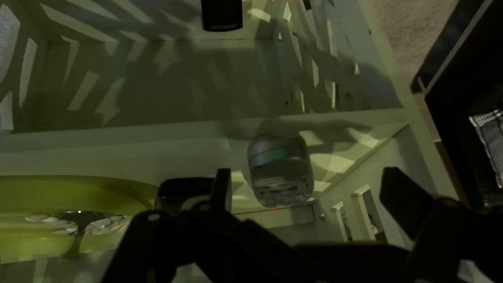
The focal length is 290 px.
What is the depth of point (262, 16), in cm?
49.2
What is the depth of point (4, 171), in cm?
16.9
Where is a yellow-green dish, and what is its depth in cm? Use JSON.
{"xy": [79, 188], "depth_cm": 19.2}
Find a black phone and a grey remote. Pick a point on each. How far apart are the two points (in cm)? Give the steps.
Black phone: pixel (184, 192), depth ~ 21.7 cm
Grey remote: pixel (280, 173), depth ~ 17.2 cm
Difference in the image plane ~ 7.0 cm
Depth difference = 21.7 - 17.2 = 4.5 cm
Straight-line distance = sqrt(difference in the image plane**2 + depth difference**2) = sqrt(7.0**2 + 4.5**2) = 8.3 cm
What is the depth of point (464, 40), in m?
1.100
